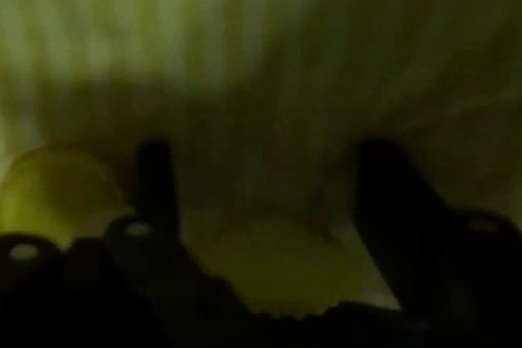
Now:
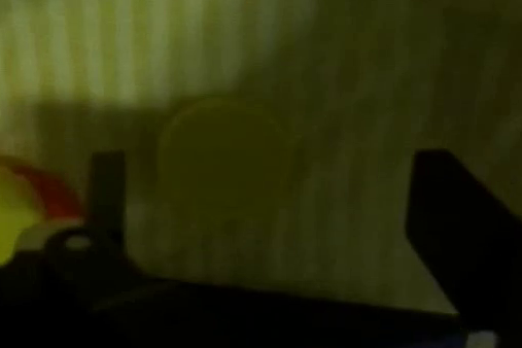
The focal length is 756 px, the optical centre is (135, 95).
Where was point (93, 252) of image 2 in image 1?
on the gripper
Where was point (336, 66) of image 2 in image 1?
[425, 65]
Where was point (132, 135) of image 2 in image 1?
[173, 136]
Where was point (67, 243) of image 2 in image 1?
on the gripper
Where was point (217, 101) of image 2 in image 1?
[275, 102]
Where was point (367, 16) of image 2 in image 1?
[469, 8]
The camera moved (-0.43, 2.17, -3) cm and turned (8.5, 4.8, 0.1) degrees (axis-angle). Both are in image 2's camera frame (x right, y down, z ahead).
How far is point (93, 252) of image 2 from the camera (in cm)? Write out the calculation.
Match in image 1: it moves with the camera, so can't triangulate
Depth ≈ 11.9 cm
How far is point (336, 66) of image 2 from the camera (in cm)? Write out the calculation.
Match in image 1: (425, 65)
Lens distortion: small
Without the rotation = (425, 65) rotated by (-8.5, -4.8, -0.1) degrees = (356, 176)
Disparity in y = 176 − 66 = 110 px
Pixels from centre = 176 − 95 = 81 px
Depth = (focal length × move down − pixels from centre × move ahead) / disparity = (756 × 2.17 − 81 × (-3)) / 110 = (1640.52 − (-243)) / 110 = 1883.52 / 110 = 17.1 cm
